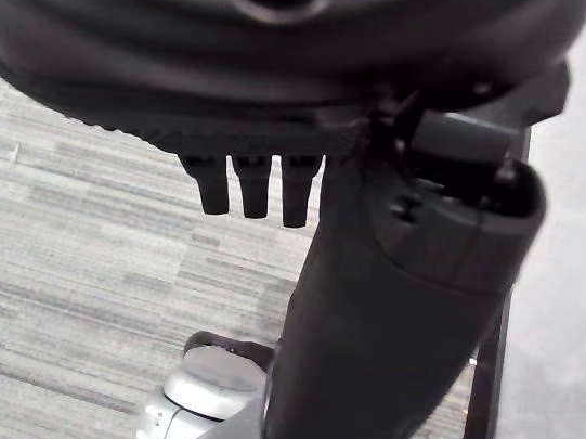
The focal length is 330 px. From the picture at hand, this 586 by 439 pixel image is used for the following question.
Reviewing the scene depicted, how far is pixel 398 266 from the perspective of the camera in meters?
0.062

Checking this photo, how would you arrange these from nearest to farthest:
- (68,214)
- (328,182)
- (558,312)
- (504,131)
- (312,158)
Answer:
1. (504,131)
2. (328,182)
3. (312,158)
4. (558,312)
5. (68,214)

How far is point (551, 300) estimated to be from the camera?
488mm

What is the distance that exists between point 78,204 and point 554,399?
850 mm

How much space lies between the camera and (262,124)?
55 millimetres

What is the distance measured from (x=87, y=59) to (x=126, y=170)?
701 mm

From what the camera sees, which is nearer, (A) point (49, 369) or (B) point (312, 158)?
(B) point (312, 158)

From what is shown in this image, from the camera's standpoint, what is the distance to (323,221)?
77 millimetres

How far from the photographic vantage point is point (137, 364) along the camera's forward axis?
0.565 meters

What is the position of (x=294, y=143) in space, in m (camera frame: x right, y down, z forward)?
(0.000, -0.014, 0.062)

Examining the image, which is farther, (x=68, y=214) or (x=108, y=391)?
(x=68, y=214)

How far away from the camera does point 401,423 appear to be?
96 mm

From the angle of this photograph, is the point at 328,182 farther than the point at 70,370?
No

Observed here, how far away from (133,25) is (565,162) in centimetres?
68.7

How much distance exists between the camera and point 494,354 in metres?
0.576

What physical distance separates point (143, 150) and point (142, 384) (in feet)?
1.486

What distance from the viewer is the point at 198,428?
0.937 ft

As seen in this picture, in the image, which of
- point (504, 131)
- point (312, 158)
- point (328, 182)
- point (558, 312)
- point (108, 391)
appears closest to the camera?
point (504, 131)

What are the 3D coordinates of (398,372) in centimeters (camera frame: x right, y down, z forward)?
(2.6, 3.8, 8.0)

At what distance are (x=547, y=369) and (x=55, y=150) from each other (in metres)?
0.950

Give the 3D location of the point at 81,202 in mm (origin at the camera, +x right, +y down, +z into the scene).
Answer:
(-421, -35, 645)

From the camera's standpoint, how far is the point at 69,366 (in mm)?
557

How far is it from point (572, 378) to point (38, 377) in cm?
81.6
